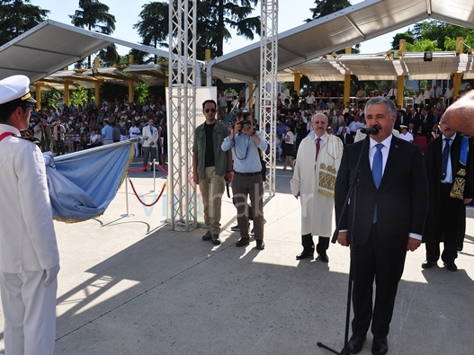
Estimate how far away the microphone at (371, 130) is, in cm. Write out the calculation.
Edge pixels: (360, 132), (380, 127)
Actual size parallel to the image plane ≈ 14.1 cm
Size in pixels = √((380 - 360)² + (132 - 127)²) = 21 px
Focal length ≈ 480 px
Depth = focal length × actual size / size in pixels = 480 × 14.1 / 21 = 322.3 cm
